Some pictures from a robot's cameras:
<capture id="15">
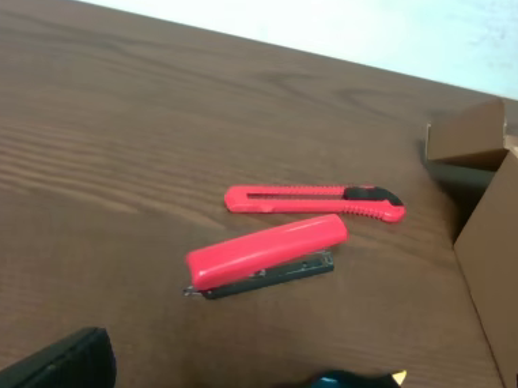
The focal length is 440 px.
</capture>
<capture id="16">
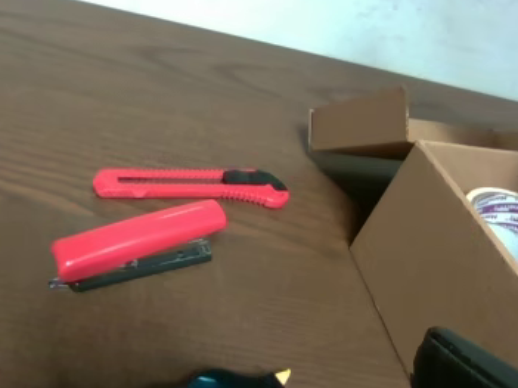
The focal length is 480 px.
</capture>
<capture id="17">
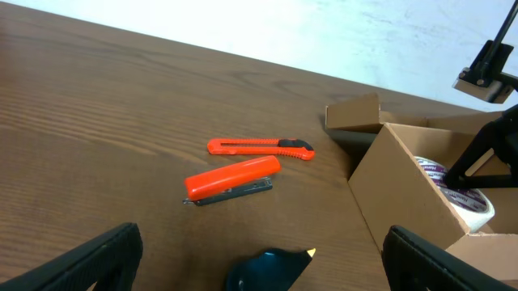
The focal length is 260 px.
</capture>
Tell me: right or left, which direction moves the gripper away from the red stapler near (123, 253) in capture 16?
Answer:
right
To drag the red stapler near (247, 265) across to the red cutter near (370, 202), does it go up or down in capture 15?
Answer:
up
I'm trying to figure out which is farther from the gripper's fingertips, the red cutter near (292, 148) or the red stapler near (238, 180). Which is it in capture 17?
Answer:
red cutter
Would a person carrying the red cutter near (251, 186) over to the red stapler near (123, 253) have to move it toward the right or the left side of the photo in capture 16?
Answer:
left
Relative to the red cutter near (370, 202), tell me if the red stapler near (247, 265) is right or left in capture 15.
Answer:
left
